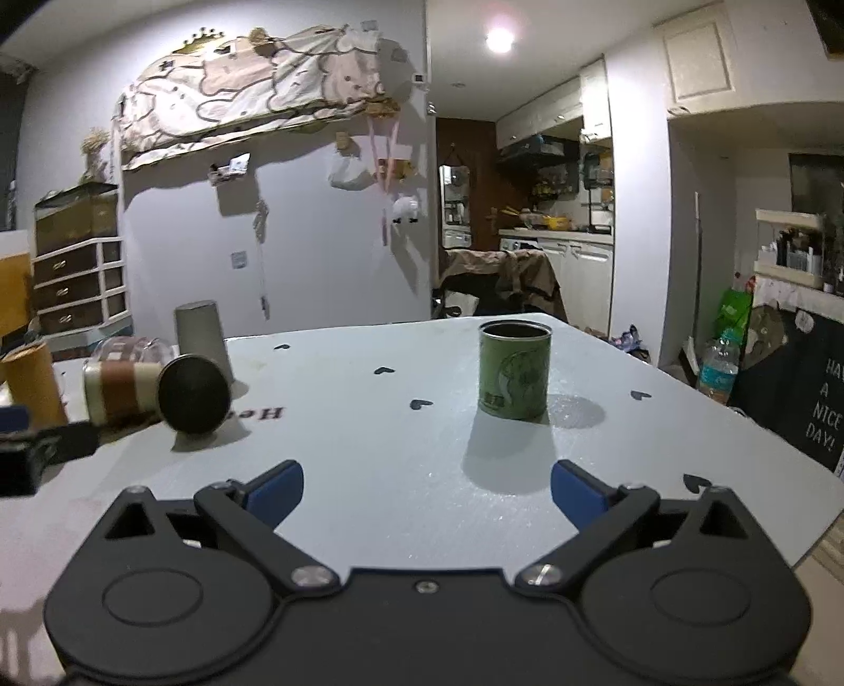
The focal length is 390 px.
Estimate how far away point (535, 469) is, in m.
0.30
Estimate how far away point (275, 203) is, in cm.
116.6
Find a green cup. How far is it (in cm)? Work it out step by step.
Pixel: (514, 346)
Endpoints: (479, 369), (548, 370)
Apparent size = sqrt((548 - 479)**2 + (370 - 369)**2) = 69 px
Physical size ~ 6.9 cm
Depth = focal length * physical size / apparent size = 390 * 6.9 / 69 = 39.0 cm
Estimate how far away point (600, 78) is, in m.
1.58
